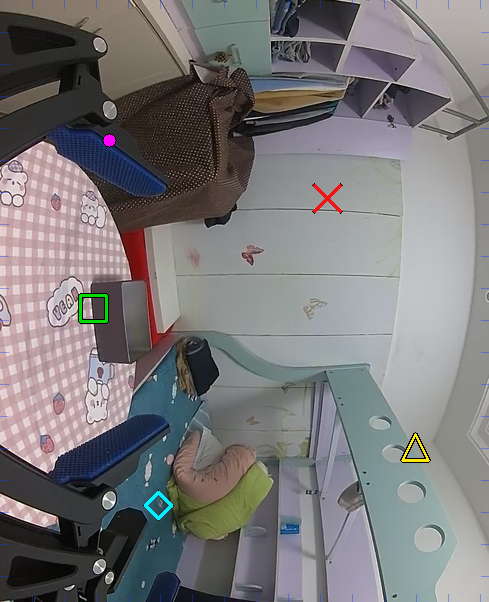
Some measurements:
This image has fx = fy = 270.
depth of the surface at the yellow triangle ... 79.5 inches.
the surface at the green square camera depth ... 17.0 inches.
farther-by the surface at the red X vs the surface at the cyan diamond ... 18.0 inches.
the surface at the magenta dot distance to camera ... 2.7 inches.
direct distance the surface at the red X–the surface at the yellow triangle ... 95.6 inches.
